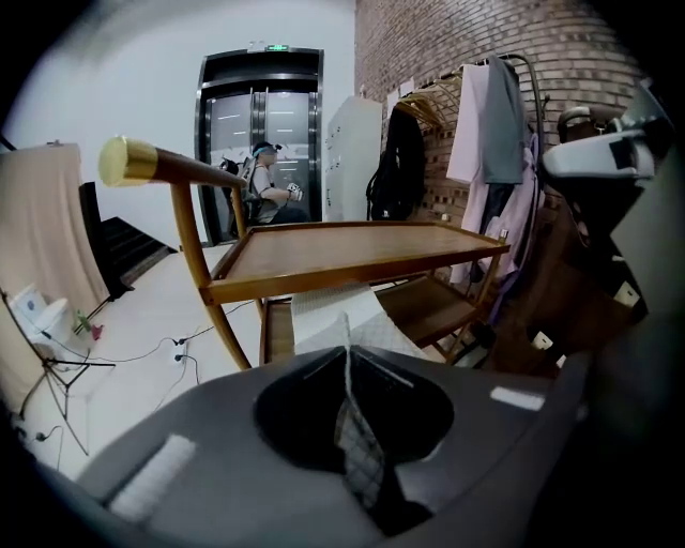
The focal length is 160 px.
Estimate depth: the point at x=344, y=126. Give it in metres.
~1.45 m.
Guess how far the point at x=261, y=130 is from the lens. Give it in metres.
~1.86 m.
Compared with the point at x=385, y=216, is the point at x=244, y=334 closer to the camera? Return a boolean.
True
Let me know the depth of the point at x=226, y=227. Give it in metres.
~2.32 m.
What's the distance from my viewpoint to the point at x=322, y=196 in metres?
~2.53 m.
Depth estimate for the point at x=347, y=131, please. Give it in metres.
~1.40 m.
